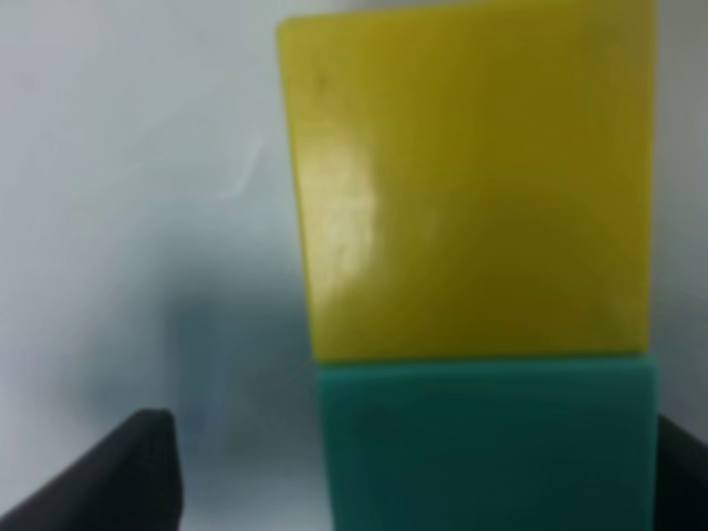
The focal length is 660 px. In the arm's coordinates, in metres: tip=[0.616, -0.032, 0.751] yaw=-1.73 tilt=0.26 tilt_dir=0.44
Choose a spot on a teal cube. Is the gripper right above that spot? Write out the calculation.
Teal cube: at (487, 448)
Where the gripper would land: (377, 440)
Offset right in the picture ≈ 0.017 m
Offset up in the picture ≈ 0.012 m
Picture right, in the arm's axes = (cos(yaw), sin(yaw)) = (cos(-1.73), sin(-1.73)) = (-0.159, -0.987)
Picture up, in the arm's axes = (-sin(yaw), cos(yaw)) = (0.987, -0.159)
Move = offset right · picture right + offset up · picture up = 0.017 · (-0.159, -0.987) + 0.012 · (0.987, -0.159) = (0.009, -0.019) m
New position = tip + move = (0.616, -0.032) + (0.009, -0.019) = (0.625, -0.051) m
Distance to move = √(0.009² + (-0.019)²) = 0.021 m
Lined up (within 0.02 m)? 0.021 ≥ 0.02, so no
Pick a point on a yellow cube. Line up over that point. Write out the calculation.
Yellow cube: at (465, 188)
Where the gripper would land: (377, 440)
Offset right in the picture ≈ 0.014 m
Offset up in the picture ≈ 0.046 m
Picture right, in the arm's axes = (cos(yaw), sin(yaw)) = (cos(-1.73), sin(-1.73)) = (-0.159, -0.987)
Picture up, in the arm's axes = (-sin(yaw), cos(yaw)) = (0.987, -0.159)
Move = offset right · picture right + offset up · picture up = 0.014 · (-0.159, -0.987) + 0.046 · (0.987, -0.159) = (0.043, -0.021) m
New position = tip + move = (0.616, -0.032) + (0.043, -0.021) = (0.659, -0.053) m
Distance to move = √(0.043² + (-0.021)²) = 0.048 m
Lined up to begin with (within 0.02 m)? 0.048 ≥ 0.02, so no
